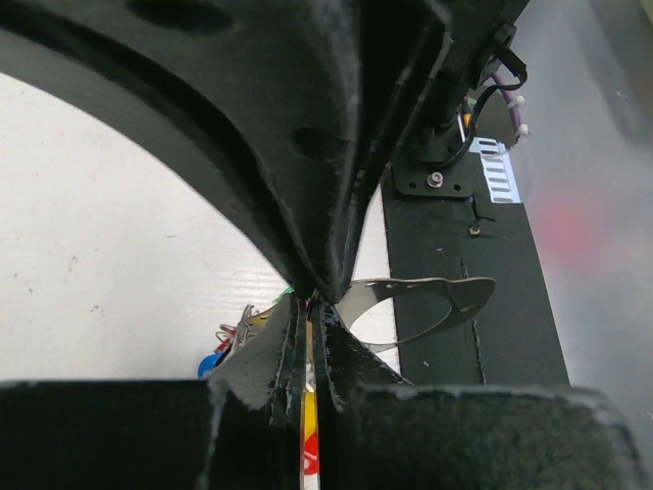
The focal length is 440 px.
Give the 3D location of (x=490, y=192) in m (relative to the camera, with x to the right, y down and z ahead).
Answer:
(0.144, -0.046, 0.393)

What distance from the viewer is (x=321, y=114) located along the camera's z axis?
6.1 cm

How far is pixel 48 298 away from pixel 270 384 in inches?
11.60

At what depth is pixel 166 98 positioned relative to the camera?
6.0 centimetres

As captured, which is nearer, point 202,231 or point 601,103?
point 202,231

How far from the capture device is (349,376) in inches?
3.13

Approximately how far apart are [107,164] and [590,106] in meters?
0.467

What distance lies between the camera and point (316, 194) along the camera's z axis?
3.24 inches

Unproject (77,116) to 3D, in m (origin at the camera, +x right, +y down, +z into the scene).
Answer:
(-0.209, -0.107, 0.364)

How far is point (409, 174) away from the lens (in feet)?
1.256

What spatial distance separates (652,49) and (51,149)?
0.633 m

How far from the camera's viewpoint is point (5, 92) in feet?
1.188

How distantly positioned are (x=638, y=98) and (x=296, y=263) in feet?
1.709

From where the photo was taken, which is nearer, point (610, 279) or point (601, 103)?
point (610, 279)

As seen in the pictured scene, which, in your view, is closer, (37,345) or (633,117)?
(37,345)

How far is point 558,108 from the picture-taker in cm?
45.2

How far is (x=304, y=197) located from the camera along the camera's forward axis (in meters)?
0.084
